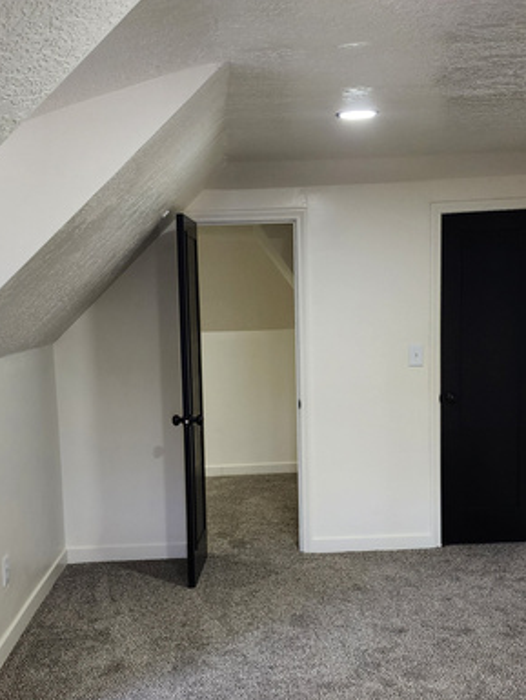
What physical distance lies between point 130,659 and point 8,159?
2.09m

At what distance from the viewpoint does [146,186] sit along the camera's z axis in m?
3.34

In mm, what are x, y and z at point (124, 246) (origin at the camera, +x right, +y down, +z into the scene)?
(-638, -472, 4149)

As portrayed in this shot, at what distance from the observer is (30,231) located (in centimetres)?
264

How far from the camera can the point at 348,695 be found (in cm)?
321

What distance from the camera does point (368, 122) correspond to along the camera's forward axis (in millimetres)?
3721

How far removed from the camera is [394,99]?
10.8ft

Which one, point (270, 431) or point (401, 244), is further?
point (270, 431)

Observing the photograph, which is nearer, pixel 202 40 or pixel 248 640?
pixel 202 40

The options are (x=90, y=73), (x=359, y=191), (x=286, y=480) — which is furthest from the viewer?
(x=286, y=480)

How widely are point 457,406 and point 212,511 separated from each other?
197cm

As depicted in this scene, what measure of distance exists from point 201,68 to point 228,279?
180 inches

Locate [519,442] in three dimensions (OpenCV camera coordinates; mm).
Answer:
(1458, 534, 5102)

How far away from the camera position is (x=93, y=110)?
2.67 metres

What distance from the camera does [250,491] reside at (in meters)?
6.73

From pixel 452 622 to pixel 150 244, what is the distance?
2587 millimetres

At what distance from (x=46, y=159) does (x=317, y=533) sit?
10.1 feet

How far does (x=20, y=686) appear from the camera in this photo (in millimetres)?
3355

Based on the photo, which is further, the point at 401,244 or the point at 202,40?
the point at 401,244

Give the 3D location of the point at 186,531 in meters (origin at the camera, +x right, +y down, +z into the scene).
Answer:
(-0.41, 0.99, 4.76)

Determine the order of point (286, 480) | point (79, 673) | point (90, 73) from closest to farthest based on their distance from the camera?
point (90, 73) → point (79, 673) → point (286, 480)

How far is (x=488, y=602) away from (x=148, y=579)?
177 centimetres

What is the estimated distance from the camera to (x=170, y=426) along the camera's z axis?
5081 millimetres
